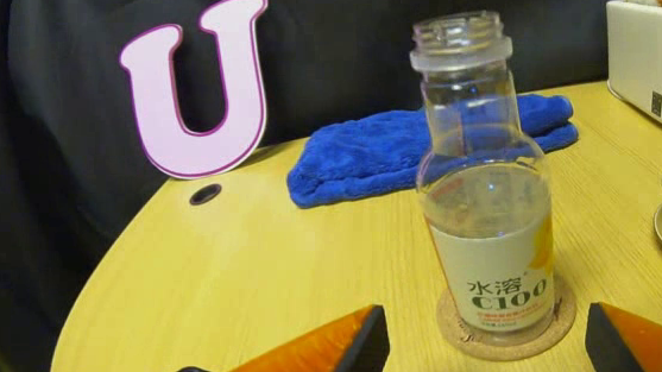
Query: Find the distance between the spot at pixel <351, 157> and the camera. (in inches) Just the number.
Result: 15.5
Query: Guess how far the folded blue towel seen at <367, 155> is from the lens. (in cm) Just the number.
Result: 39.3
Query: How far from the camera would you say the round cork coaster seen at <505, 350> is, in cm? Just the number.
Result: 17.9
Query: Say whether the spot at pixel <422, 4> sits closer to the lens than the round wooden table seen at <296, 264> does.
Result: No
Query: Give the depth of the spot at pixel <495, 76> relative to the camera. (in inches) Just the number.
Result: 4.4
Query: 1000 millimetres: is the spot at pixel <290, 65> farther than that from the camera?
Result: No
